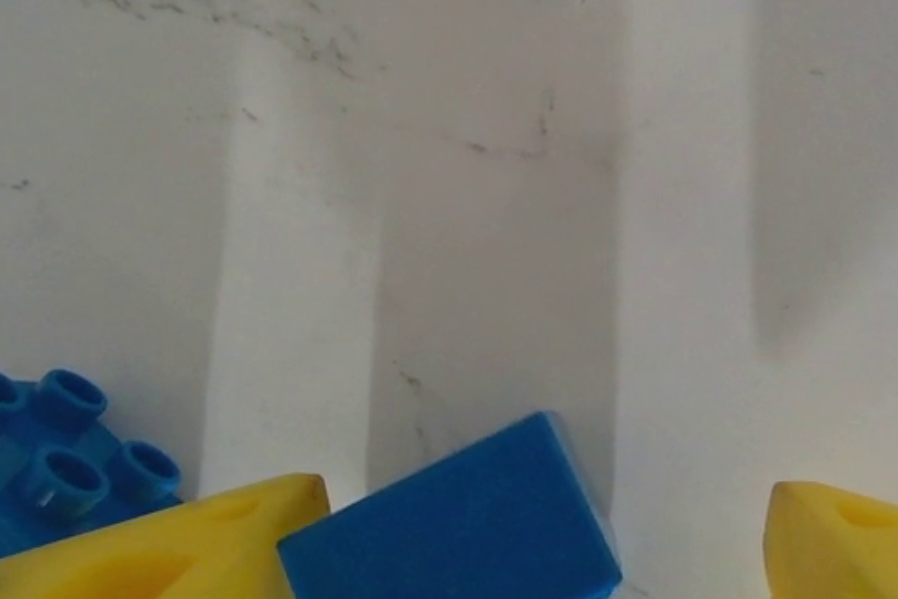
Sweeping a vertical line from the image's left edge toward its right, would it reach the small blue lego near x=454, y=535 before the bigger blue lego near x=30, y=462?
[A] no
[B] yes
[A]
Which one, the small blue lego near x=454, y=535 or the bigger blue lego near x=30, y=462, is not the leftmost of the two?
[A] the small blue lego
[B] the bigger blue lego
[A]
